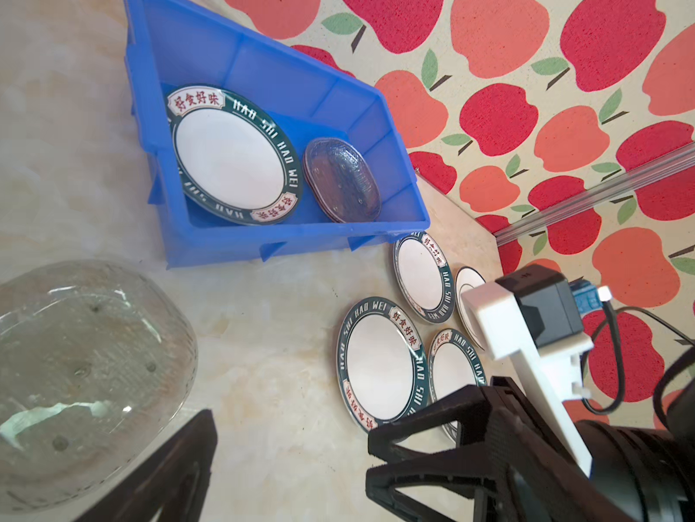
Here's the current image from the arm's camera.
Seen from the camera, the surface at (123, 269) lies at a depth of 268 mm.
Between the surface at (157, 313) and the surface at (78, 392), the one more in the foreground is the surface at (78, 392).
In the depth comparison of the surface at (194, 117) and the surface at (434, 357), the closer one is the surface at (194, 117).
